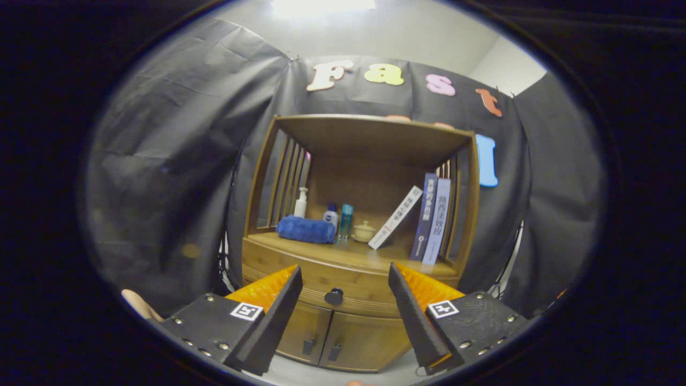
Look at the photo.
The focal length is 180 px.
**Question:** Check whether the distance from the camera to the point at pixel (343, 254) is below 30 centimetres.
**Answer:** no

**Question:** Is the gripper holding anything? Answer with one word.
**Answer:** No

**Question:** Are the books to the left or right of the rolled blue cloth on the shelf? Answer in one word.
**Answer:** Right

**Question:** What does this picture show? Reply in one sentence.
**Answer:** Two gripper fingers are in front of a wooden cabinet holding books, bottles, a small pot and a rolled cloth, with dark sheeting and colourful letters behind it.

**Question:** Between the drawer knob at pixel (334, 296) and the lidded cup at pixel (364, 231), what's the distance? A rough figure will do. Write numbers in words.
**Answer:** thirty-one centimetres

